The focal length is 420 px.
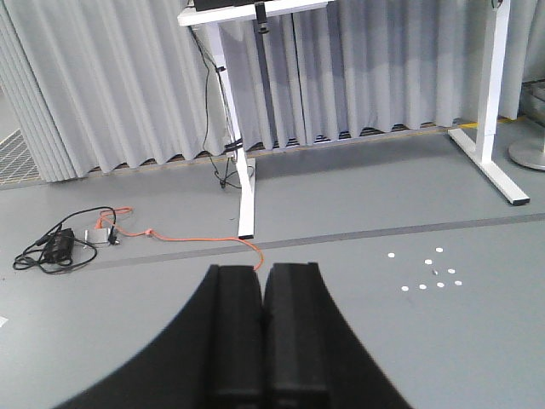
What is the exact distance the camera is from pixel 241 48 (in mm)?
2041

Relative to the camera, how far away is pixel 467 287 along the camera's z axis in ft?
4.184

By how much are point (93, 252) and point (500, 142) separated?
6.259 ft

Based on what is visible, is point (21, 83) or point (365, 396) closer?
point (365, 396)

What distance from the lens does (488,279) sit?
1.293 m

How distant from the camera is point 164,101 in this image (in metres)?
2.182

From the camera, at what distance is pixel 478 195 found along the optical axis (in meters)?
1.668

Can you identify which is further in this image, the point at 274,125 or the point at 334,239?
the point at 274,125

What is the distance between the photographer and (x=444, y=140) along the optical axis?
6.920 feet

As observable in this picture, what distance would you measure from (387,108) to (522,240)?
0.965 meters

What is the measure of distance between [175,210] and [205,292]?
72.82 inches

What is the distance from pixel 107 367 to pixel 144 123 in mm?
1318

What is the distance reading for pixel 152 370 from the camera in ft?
0.268

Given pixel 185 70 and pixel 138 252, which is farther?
pixel 185 70

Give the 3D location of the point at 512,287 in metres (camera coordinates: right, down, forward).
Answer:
(0.737, 0.297, 1.248)

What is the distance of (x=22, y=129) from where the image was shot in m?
2.200

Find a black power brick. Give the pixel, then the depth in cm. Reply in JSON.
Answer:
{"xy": [57, 246], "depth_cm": 174.1}

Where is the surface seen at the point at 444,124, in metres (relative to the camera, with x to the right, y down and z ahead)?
(0.946, -0.322, 2.187)
